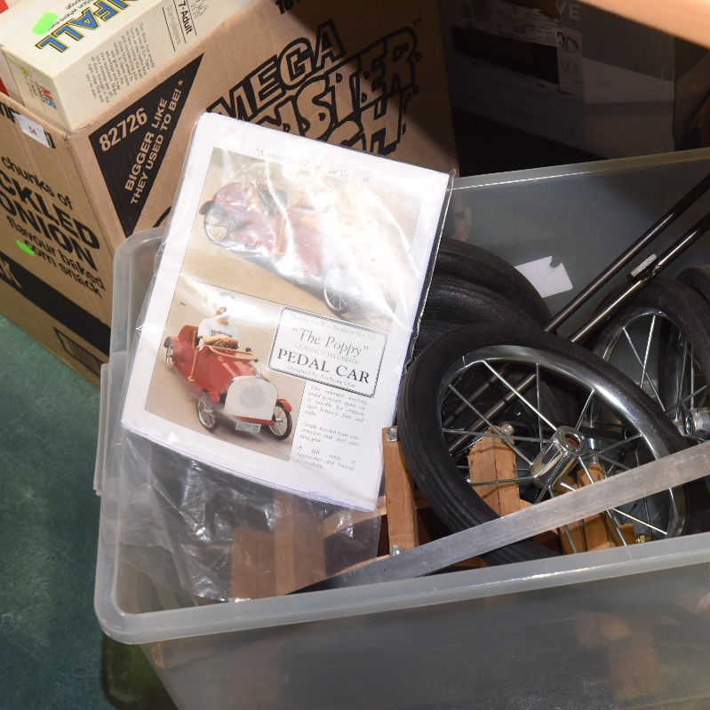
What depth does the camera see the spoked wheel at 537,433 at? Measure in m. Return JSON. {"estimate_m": 1.445}
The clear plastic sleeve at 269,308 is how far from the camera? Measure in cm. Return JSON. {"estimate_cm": 141.0}
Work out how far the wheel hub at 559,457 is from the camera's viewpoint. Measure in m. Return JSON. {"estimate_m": 1.332}
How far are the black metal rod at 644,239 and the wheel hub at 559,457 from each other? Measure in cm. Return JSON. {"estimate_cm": 27.3}
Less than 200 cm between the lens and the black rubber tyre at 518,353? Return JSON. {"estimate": true}
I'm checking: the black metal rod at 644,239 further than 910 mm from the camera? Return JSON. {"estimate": true}
